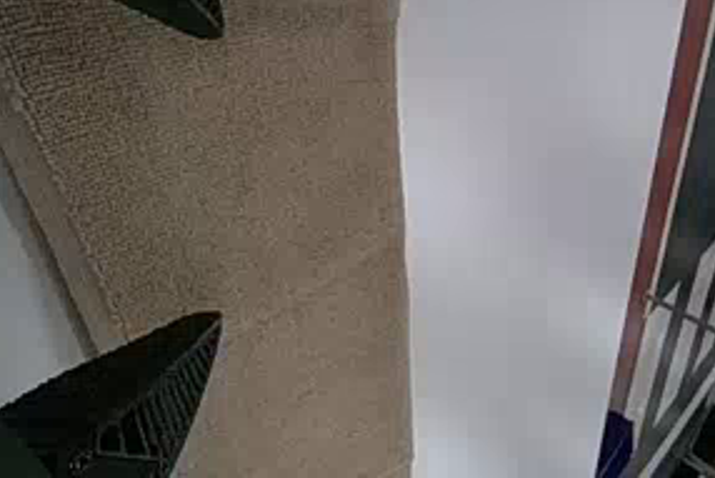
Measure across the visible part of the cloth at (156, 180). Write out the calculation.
Physical size ~ 17.6 cm
Opposite edges: (21, 184), (398, 174)
Size in pixels = sqrt((398 - 21)**2 + (184 - 174)**2) = 377 px
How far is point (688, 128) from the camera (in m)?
3.112
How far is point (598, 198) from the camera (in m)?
0.539
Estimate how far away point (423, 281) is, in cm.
37.5
